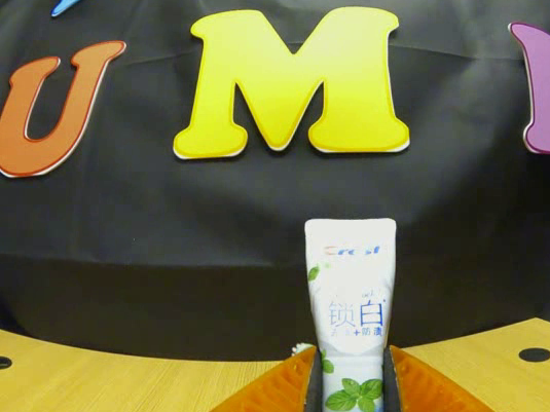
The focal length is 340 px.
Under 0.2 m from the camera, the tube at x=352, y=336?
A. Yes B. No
A. Yes
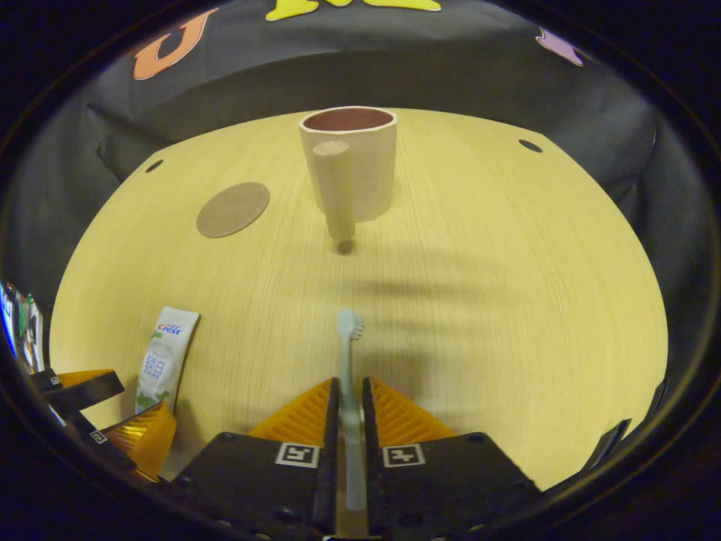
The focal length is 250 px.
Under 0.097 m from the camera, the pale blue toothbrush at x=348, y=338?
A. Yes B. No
B. No
